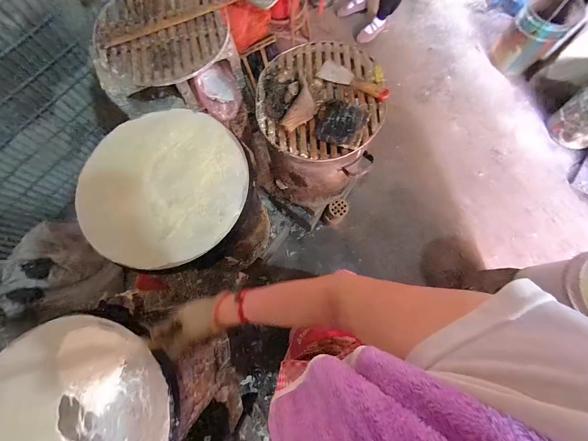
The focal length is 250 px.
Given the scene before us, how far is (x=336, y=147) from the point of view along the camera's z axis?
67.8 centimetres

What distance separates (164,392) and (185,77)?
751 millimetres

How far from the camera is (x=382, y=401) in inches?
6.06

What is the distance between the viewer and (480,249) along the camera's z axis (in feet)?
4.781

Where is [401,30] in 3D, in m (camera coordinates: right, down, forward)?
(0.699, -1.238, 1.621)

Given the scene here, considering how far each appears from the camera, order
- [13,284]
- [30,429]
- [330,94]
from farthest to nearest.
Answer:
1. [13,284]
2. [330,94]
3. [30,429]

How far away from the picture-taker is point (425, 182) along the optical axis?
1680 millimetres

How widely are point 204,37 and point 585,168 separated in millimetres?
1966

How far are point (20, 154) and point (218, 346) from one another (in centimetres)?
120.6

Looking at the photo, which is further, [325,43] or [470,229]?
[470,229]

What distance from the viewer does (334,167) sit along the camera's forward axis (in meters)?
0.764

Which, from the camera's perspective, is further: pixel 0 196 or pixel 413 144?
pixel 413 144

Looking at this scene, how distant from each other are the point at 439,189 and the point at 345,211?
2.678 ft

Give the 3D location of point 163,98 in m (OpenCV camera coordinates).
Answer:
(-0.431, -0.405, 0.826)

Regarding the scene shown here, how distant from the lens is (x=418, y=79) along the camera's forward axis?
1625 mm

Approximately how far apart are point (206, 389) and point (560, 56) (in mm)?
2259

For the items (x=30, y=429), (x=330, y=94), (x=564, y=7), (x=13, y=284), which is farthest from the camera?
(x=564, y=7)

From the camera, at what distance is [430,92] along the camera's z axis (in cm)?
160.6

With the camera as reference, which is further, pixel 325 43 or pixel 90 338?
pixel 325 43

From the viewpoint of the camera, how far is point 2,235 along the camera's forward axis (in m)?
1.170

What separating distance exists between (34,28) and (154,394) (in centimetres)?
128.4

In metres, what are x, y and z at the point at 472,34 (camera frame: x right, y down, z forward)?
(1.162, -1.209, 1.624)

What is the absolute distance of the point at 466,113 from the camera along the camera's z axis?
4.903ft
